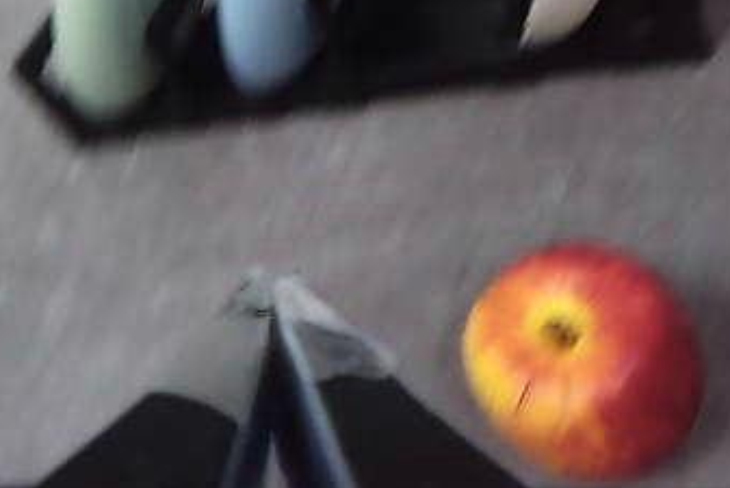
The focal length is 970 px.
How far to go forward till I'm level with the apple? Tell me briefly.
Approximately 13.3 cm.
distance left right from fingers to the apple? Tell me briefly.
Roughly 9.3 cm right for the apple.
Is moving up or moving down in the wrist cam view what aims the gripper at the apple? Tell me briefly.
Down, toward the apple.
